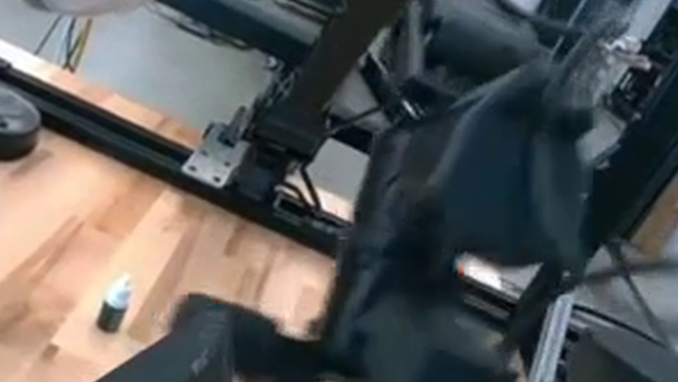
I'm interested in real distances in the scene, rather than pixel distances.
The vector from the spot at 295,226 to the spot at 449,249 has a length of 0.56 metres.
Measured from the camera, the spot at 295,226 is 0.83 metres away.
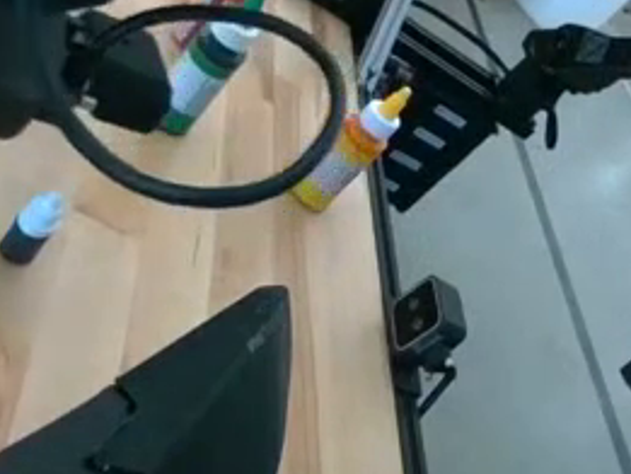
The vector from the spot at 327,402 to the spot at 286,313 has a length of 0.36 metres.
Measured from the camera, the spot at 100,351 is 0.40 metres away.
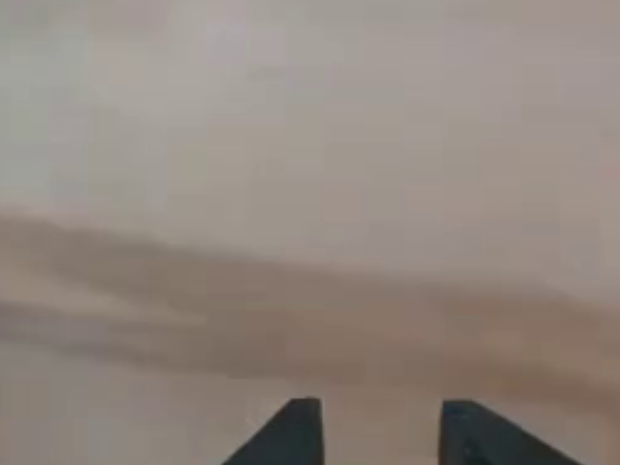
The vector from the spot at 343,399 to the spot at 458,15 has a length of 0.06 metres.
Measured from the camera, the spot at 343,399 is 0.13 metres away.
